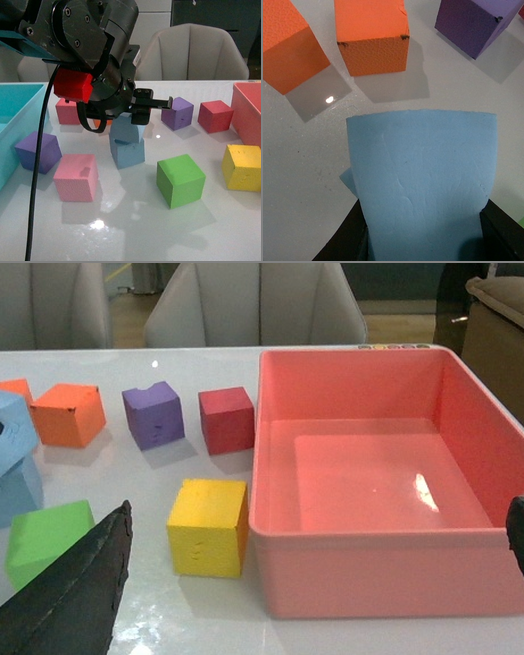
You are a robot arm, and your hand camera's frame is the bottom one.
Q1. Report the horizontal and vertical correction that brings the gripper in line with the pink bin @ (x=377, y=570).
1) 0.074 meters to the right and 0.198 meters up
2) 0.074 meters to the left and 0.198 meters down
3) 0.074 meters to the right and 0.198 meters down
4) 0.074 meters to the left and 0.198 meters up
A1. 3) 0.074 meters to the right and 0.198 meters down

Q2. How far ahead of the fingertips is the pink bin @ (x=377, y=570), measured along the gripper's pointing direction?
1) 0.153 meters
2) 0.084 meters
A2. 1) 0.153 meters

